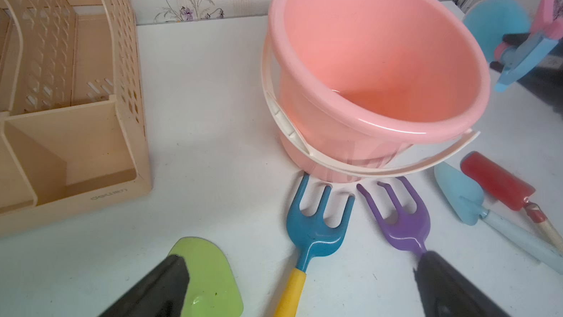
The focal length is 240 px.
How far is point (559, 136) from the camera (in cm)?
49.1
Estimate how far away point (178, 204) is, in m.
0.29
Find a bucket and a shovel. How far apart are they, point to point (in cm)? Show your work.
Bucket: pixel (385, 73), depth ≈ 34.8 cm
Shovel: pixel (464, 193), depth ≈ 36.9 cm
Gap across the image ≈ 21.1 cm
Depth gap = 36.9 - 34.8 = 2.1 cm
Straight-line distance = √(gap across the image² + depth gap²) = √(21.1² + 2.1²) = 21.2 cm
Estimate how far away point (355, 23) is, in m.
0.32
